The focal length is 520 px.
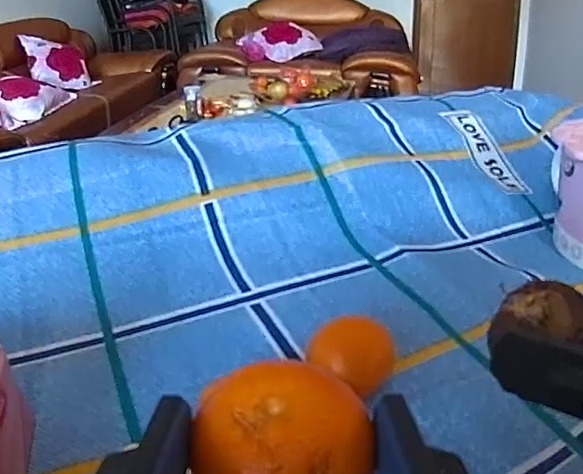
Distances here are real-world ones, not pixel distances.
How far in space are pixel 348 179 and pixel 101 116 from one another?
2.382 m

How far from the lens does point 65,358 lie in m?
0.229

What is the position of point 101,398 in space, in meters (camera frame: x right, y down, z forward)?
(-0.084, 0.070, 0.207)

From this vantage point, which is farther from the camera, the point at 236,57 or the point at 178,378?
the point at 236,57

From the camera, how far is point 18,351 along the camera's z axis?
230 mm

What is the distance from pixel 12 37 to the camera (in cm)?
255.5

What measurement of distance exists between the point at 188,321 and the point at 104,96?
2.587 meters

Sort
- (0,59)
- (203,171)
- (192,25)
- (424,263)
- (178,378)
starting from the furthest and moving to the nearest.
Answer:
(192,25) > (0,59) > (203,171) > (424,263) > (178,378)

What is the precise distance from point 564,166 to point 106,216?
29.5 cm

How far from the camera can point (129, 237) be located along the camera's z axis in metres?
0.294

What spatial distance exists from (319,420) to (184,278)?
0.188 m

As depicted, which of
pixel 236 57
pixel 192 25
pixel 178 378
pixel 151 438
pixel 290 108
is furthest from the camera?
pixel 192 25

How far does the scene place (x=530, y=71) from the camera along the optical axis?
3.703 m

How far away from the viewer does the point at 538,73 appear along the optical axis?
3.570m

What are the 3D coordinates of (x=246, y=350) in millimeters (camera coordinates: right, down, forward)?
(-21, 53, 236)

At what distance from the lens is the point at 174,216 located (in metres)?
0.307

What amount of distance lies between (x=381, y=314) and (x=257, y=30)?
348.3 centimetres

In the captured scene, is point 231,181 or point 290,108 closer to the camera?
point 231,181

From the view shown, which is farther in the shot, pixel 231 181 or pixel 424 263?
pixel 231 181

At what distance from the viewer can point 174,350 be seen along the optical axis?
0.777 feet

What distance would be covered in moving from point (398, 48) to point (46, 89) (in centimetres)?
220.9

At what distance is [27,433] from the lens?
180 mm

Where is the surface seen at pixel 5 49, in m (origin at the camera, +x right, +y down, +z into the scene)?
(-1.606, -1.097, 2.456)
